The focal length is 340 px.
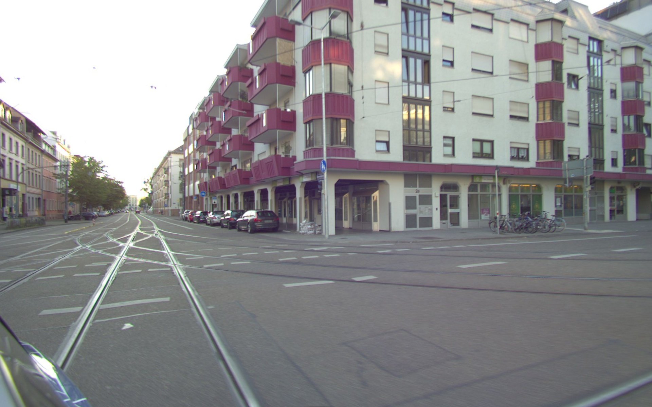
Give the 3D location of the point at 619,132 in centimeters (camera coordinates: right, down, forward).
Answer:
(2474, -563, 2803)

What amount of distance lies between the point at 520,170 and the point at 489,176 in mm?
2027

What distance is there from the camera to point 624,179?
28.0 metres

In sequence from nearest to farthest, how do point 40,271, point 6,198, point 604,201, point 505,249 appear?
1. point 40,271
2. point 505,249
3. point 604,201
4. point 6,198

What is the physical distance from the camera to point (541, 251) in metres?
10.8

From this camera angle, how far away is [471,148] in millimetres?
21813

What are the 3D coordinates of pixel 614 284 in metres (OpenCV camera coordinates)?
(5.55, 1.51, 6.41)

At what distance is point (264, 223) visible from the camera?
21009 millimetres

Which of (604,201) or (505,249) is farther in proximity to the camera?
(604,201)

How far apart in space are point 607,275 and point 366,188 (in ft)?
48.6

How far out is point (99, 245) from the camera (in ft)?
49.8

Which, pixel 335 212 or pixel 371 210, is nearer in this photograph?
pixel 335 212

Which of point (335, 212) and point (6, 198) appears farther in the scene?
point (6, 198)

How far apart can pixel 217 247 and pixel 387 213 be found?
10051mm

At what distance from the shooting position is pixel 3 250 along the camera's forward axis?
1388 centimetres

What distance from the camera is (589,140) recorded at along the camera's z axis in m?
26.5

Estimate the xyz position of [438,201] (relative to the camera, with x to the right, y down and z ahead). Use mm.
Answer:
(7196, -22, 20748)

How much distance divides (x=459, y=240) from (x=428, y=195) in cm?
618

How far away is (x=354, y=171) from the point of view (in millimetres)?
18600

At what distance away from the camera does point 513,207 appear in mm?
23250

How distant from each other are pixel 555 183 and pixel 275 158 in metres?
20.5

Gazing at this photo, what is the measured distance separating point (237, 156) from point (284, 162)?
12.3m

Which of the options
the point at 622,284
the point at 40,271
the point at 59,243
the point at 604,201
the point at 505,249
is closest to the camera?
the point at 622,284
